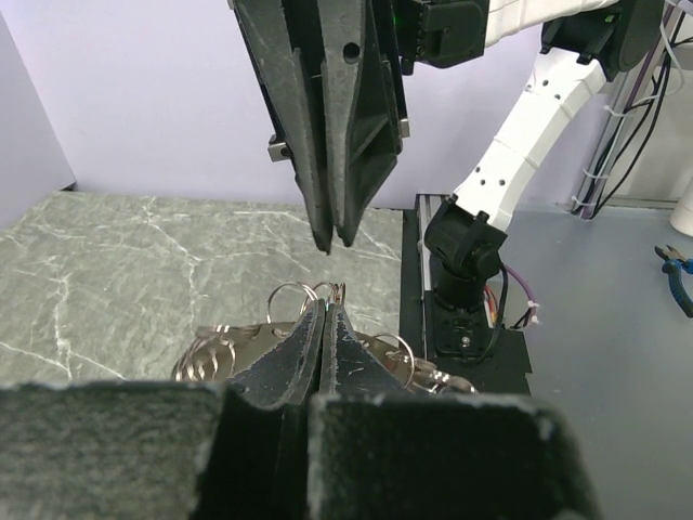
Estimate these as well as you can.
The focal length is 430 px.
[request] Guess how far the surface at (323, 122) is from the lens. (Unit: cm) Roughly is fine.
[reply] 18
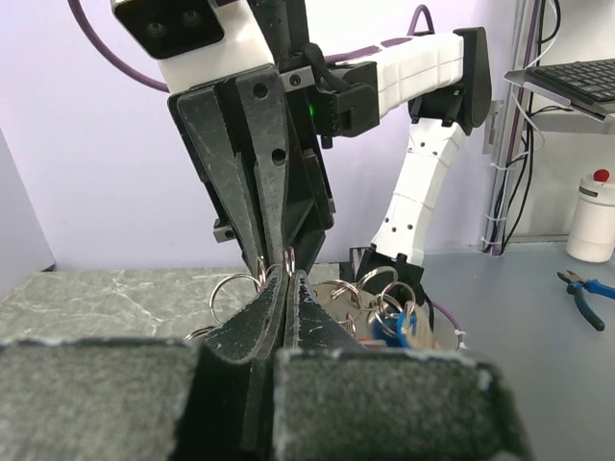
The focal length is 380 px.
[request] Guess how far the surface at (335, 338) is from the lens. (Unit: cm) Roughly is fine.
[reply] 8
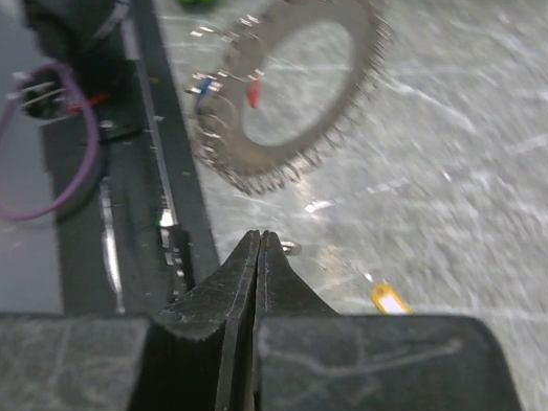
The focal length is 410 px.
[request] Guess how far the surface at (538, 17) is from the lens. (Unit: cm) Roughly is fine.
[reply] 52
